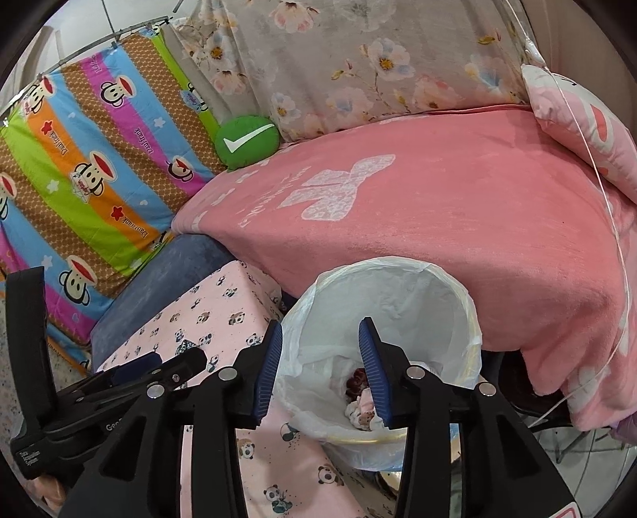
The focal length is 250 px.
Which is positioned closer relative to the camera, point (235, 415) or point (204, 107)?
point (235, 415)

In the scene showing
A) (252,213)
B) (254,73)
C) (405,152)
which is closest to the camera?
(405,152)

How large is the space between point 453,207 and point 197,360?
0.364m

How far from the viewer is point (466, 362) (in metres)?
0.195

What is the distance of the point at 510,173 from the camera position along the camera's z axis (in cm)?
30.6

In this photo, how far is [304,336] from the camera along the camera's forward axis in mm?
332

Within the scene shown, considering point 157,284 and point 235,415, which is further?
point 157,284

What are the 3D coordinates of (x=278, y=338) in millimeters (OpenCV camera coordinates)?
(-20, 34, 116)

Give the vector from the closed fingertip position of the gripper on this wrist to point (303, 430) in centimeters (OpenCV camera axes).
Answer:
(-1.7, 12.4, 7.7)

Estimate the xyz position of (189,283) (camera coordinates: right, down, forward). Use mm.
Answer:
(-453, 50, 774)

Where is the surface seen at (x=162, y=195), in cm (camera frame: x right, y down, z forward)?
(-73.7, -34.2, 95.0)

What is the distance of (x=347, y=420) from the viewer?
35.7cm

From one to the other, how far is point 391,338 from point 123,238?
1.107 metres

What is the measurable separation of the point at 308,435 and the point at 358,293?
0.740 ft

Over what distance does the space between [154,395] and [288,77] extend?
3.748 ft

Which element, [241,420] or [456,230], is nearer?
[241,420]

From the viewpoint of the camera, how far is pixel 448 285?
26.6 centimetres

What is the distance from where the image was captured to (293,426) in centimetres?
21.3

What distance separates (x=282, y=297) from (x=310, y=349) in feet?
1.182

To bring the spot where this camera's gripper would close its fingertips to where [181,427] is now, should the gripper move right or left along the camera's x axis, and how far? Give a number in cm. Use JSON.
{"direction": "left", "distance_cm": 5.2}

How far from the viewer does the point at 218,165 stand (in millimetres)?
1173

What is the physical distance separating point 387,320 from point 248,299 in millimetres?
249

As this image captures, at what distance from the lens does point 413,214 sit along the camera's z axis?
346 millimetres

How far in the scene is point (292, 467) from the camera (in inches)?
7.51

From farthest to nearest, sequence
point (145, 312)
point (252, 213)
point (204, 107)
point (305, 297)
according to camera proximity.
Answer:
point (204, 107) > point (145, 312) > point (252, 213) > point (305, 297)

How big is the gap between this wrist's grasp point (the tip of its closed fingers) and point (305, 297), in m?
0.215

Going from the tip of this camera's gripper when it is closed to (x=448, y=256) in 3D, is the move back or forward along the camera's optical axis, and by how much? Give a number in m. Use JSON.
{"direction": "forward", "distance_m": 0.148}
